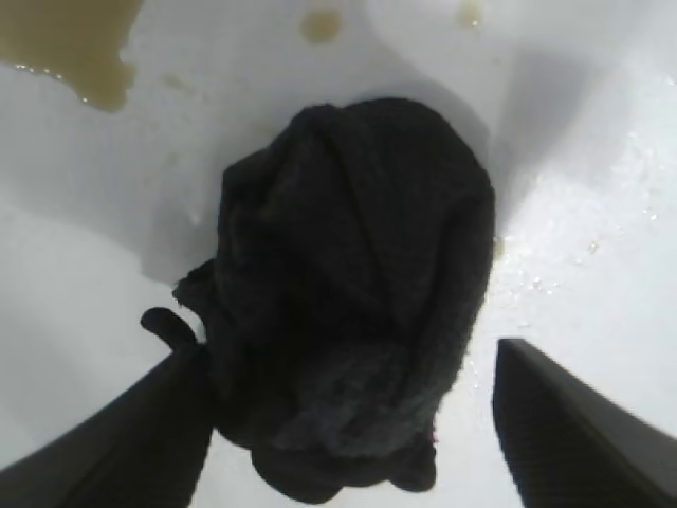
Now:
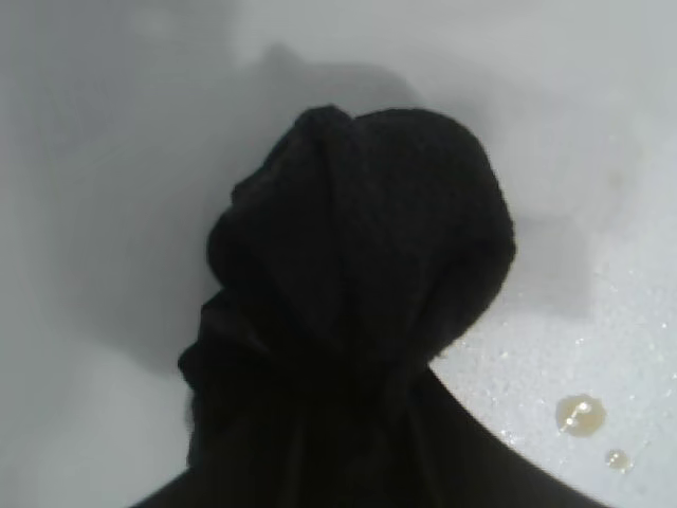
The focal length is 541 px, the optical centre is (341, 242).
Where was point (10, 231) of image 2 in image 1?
out of view
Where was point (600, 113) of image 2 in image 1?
out of view
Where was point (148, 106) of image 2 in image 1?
out of view
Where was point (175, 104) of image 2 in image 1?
out of view
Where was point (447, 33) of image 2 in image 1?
out of view
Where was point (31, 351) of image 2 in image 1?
out of view
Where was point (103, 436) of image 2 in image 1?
out of view
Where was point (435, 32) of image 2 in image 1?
out of view
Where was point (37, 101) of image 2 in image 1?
out of view
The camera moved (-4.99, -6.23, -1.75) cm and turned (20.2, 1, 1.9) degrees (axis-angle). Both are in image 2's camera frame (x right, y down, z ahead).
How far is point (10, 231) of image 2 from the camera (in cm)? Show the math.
In image 1: out of view, so can't triangulate
Depth by eye ≈ 14.2 cm
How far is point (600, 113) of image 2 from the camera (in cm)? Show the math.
In image 1: out of view, so can't triangulate
Depth by eye ≈ 13.7 cm
